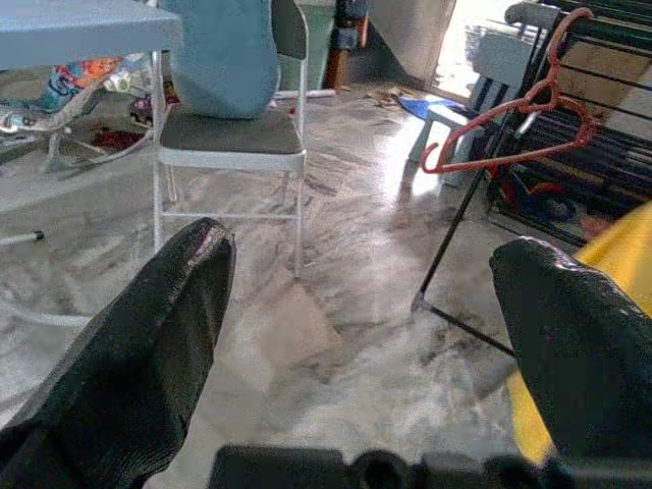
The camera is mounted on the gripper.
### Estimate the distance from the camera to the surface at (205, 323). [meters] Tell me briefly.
Looks like 0.082 meters.

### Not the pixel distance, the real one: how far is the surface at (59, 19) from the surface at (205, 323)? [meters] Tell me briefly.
~0.666 meters

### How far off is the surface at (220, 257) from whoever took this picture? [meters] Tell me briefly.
That's 0.090 meters.

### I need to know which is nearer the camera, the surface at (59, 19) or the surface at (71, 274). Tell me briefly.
The surface at (59, 19) is the nearer one.

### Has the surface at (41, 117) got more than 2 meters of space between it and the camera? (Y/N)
N

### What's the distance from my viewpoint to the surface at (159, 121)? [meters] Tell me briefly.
Maybe 1.126 meters.

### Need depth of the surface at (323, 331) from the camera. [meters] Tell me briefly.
The camera is 1.130 meters from the surface at (323, 331).

